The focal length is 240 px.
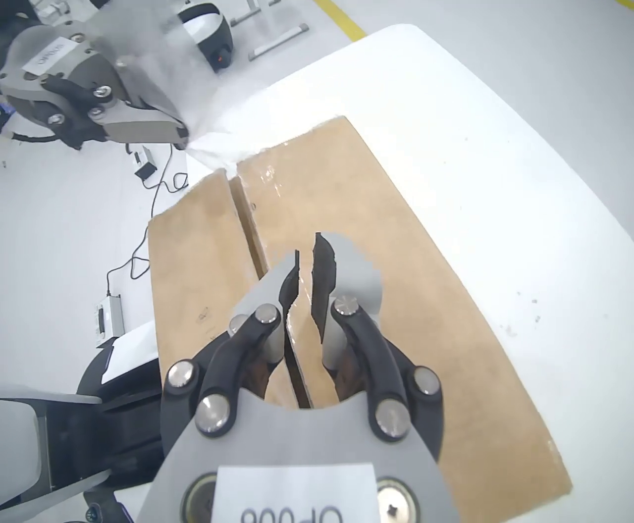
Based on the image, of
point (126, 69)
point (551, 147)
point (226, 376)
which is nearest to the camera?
point (226, 376)

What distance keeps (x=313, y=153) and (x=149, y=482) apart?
2.825 ft

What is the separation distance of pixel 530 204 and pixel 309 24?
2041 mm

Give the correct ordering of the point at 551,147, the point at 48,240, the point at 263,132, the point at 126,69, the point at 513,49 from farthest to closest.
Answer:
1. the point at 48,240
2. the point at 513,49
3. the point at 263,132
4. the point at 551,147
5. the point at 126,69

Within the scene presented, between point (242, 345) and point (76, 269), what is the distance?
1993 millimetres

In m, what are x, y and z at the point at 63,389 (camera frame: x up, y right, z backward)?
(-0.739, -1.296, -1.168)

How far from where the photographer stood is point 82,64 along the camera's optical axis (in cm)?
14.0

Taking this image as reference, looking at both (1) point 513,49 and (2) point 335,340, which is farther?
(1) point 513,49

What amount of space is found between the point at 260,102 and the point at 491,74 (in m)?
1.297

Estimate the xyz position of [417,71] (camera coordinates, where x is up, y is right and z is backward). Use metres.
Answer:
(0.352, 0.216, -0.441)

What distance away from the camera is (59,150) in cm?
210.5

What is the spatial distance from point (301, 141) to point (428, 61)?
421 mm

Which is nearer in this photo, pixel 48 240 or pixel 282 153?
pixel 282 153

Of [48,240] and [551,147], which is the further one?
[48,240]

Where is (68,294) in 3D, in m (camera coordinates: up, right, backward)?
(-0.266, -1.470, -1.397)

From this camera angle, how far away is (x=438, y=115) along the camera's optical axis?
39.5 centimetres

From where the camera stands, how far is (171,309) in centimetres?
21.1

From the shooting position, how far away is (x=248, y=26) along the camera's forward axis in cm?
184.4

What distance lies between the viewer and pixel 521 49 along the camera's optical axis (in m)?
1.094

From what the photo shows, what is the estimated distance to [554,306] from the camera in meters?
0.255

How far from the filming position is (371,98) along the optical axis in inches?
17.88

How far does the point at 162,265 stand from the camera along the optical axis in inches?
9.13

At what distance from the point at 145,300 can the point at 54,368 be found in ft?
2.358
